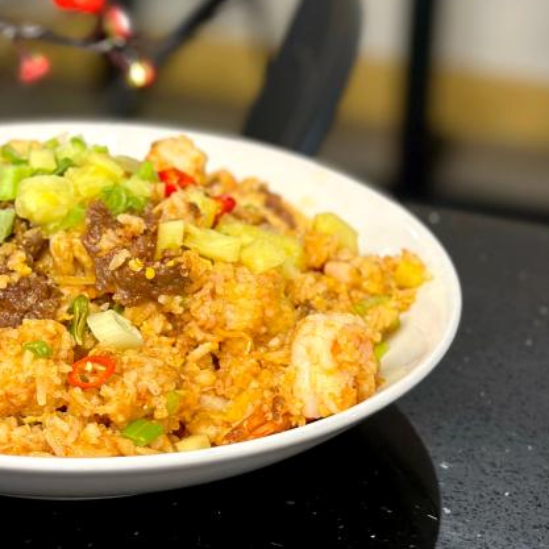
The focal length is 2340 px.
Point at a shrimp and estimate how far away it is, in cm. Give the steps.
Location: (331, 364)
Endpoints: (316, 418), (342, 315)
Span in pixels = √((342 − 316)² + (418 − 315)²) = 106 px
Actual span ≈ 3.3 cm
Distance from the camera = focal length × actual span ÷ span in pixels = 2340 × 3.3 ÷ 106 = 72.8 cm
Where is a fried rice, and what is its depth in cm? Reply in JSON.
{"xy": [90, 306], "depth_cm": 76.3}
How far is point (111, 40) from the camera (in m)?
0.882
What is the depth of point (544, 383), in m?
0.827
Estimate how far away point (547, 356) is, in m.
0.846
